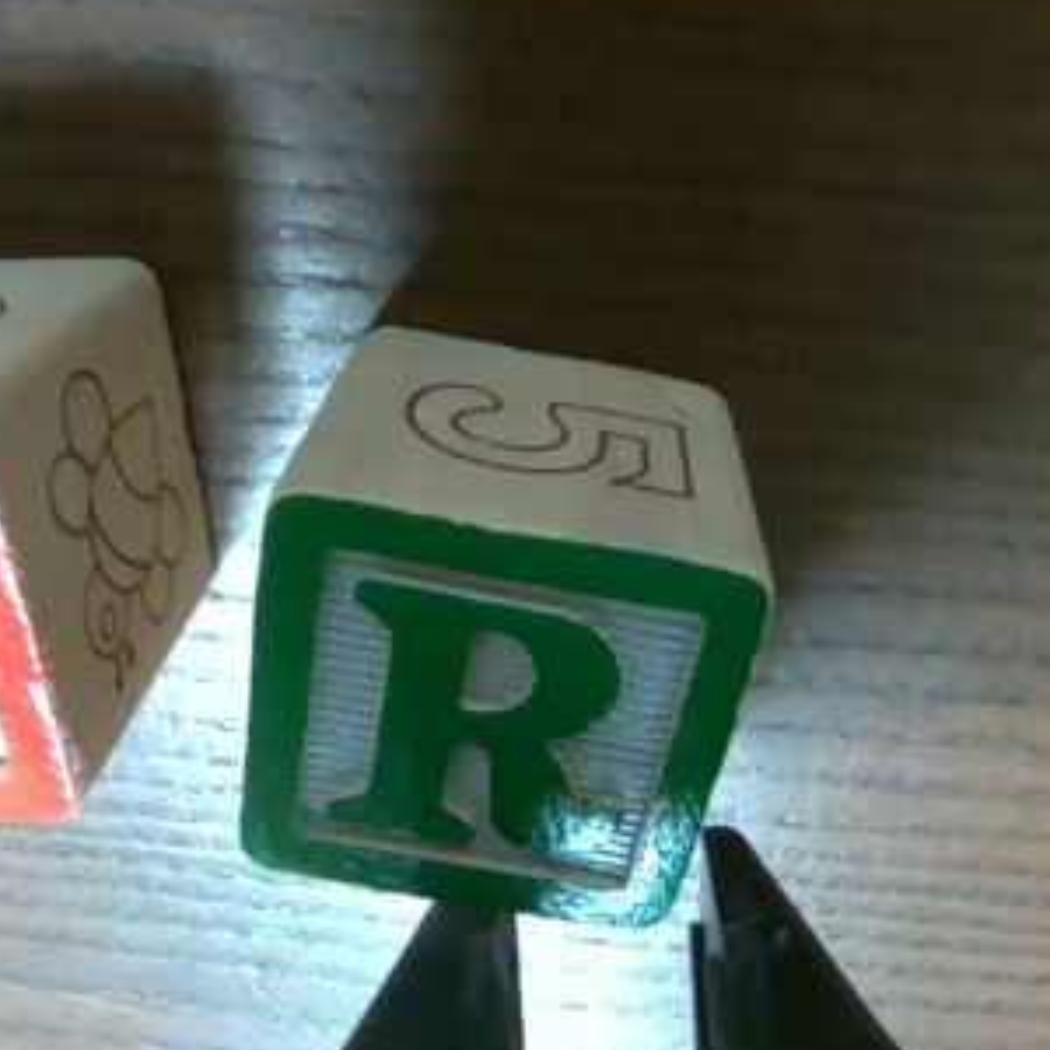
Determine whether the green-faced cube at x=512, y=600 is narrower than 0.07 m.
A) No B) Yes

B

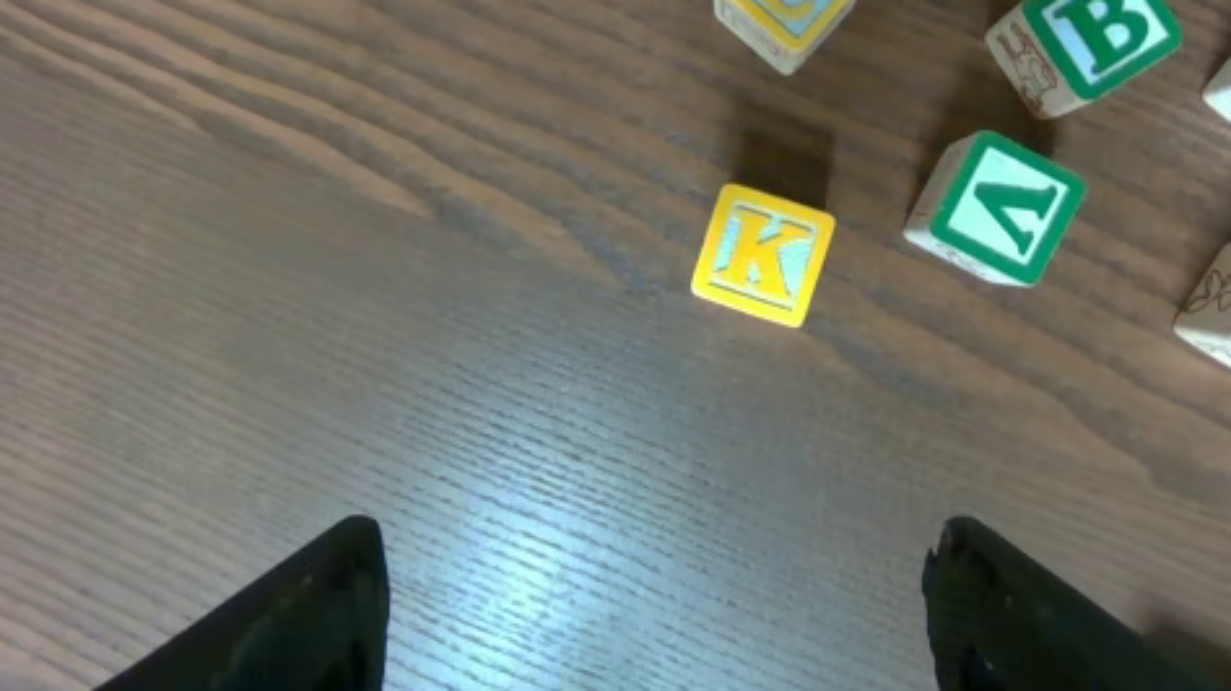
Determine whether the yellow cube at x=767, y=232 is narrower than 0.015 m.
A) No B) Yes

A

